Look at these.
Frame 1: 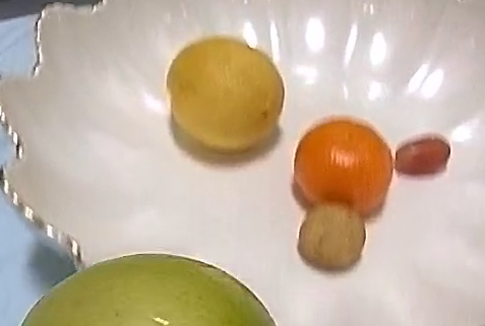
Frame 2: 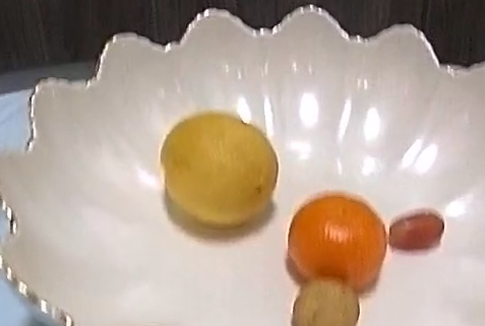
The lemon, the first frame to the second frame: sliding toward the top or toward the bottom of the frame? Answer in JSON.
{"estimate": "toward the bottom"}
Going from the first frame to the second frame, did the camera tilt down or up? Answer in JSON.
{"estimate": "up"}
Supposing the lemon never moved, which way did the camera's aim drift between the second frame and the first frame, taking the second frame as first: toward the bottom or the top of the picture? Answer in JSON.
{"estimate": "the bottom"}
